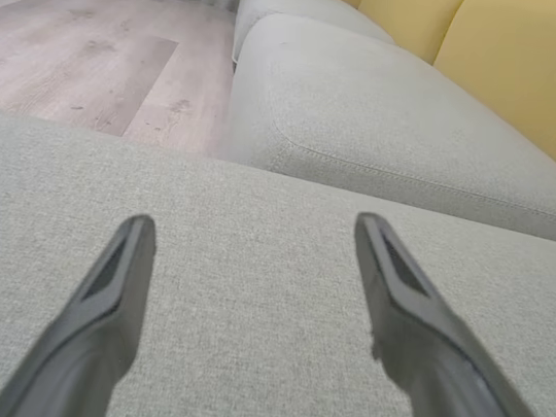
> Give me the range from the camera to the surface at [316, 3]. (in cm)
202.3cm.
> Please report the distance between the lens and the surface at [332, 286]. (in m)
0.298m.
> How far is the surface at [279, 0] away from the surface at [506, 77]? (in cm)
95.9cm.
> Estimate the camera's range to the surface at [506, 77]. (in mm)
1219mm.
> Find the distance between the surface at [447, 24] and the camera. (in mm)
1639mm.
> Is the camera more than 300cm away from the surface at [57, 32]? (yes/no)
No.
